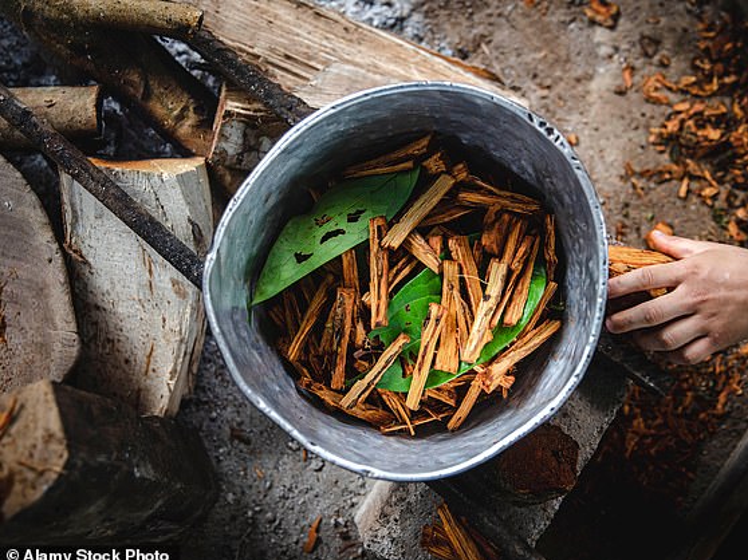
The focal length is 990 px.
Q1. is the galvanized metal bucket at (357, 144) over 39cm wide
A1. no

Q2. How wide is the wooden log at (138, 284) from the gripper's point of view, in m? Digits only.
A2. 0.116

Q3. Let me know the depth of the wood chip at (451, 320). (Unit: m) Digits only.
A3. 0.806

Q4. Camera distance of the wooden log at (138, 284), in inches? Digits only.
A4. 36.3

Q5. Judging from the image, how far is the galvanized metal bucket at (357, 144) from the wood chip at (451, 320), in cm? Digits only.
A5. 16.3

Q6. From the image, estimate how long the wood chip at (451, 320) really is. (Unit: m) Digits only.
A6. 0.090

